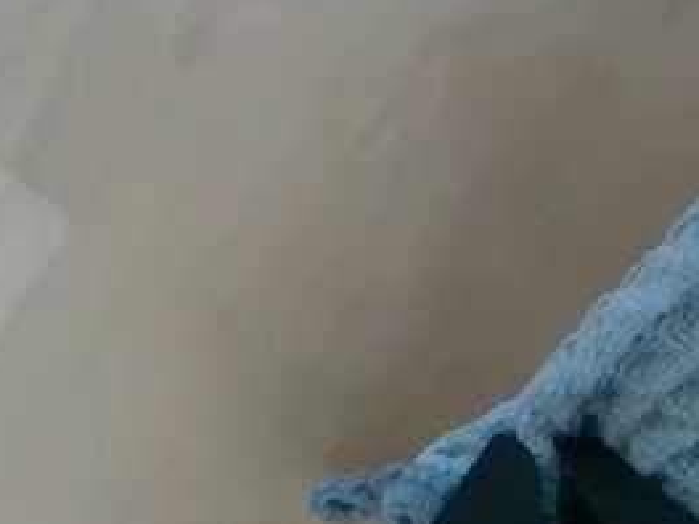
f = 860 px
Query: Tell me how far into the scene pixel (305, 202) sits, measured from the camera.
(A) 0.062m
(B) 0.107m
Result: (B)
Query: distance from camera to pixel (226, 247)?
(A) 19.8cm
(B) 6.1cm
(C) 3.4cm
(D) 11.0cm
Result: (D)
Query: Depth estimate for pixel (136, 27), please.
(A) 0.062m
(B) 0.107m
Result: (B)
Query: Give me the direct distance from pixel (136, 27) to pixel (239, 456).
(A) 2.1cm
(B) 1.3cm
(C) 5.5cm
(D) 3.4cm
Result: (C)
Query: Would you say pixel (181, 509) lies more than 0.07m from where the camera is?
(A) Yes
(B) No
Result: (A)
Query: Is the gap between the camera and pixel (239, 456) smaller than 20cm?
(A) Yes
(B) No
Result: (A)
